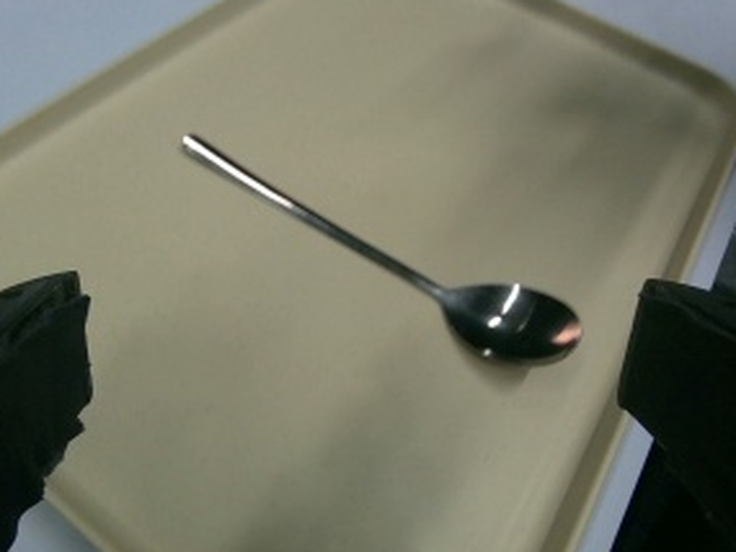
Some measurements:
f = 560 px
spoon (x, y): x=375, y=254
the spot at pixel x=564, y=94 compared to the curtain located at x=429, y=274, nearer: no curtain in view
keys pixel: can't see any keys
